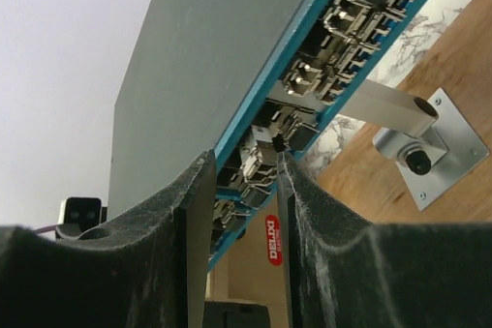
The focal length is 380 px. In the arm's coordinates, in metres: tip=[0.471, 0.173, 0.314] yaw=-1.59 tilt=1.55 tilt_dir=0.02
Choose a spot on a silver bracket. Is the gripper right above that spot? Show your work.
Silver bracket: pixel (467, 150)
Going straight down, the gripper lands at: (262, 163)
Offset right in the image ≈ -0.074 m (measured parallel to the ground, though from here the point appears right of the landing spot)
Offset up in the image ≈ 0.122 m
Image right, in the arm's axes = (cos(yaw), sin(yaw)) = (cos(-1.59), sin(-1.59)) = (-0.019, -1.000)
Image up, in the arm's axes = (-sin(yaw), cos(yaw)) = (1.000, -0.019)
Move = offset right * image right + offset up * image up = -0.074 * (-0.019, -1.000) + 0.122 * (1.000, -0.019) = (0.123, 0.072) m
Goal = tip + move = (0.471, 0.173) + (0.123, 0.072) = (0.594, 0.245) m
Length of the move = sqrt(0.123^2 + 0.072^2) = 0.143 m
Lined up (within 0.02 m)? 0.143 >= 0.02, so no
